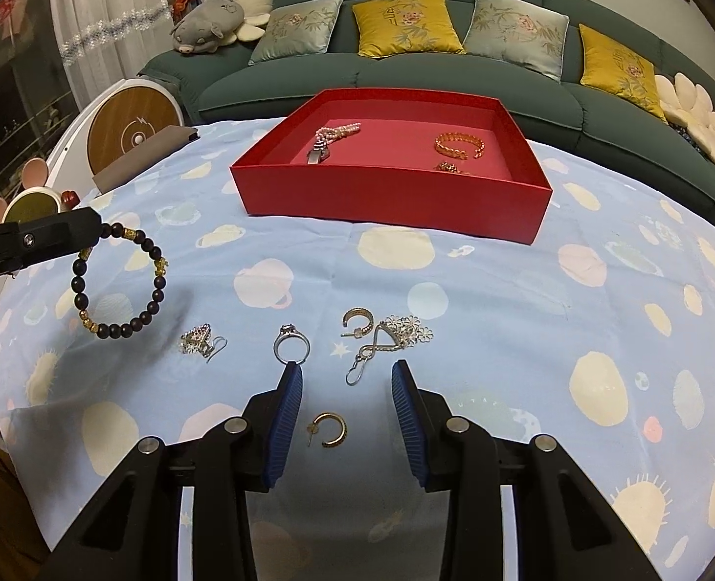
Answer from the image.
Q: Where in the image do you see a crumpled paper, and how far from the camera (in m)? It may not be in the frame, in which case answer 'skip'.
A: skip
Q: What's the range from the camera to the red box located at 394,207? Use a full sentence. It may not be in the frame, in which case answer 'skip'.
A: From the viewpoint of this photo, the red box located at 394,207 is 0.209m away.
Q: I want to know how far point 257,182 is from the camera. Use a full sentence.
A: The photo places point 257,182 at a depth of 0.216m.
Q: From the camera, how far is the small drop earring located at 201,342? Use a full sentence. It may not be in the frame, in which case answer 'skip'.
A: The camera is separated from the small drop earring located at 201,342 by 0.169m.
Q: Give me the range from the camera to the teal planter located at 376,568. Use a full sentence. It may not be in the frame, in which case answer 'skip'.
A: skip
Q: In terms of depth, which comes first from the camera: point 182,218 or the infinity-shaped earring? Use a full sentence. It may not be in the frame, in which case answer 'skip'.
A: Of point 182,218 and the infinity-shaped earring, nearest the camera position is the infinity-shaped earring.
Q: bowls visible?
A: Nope
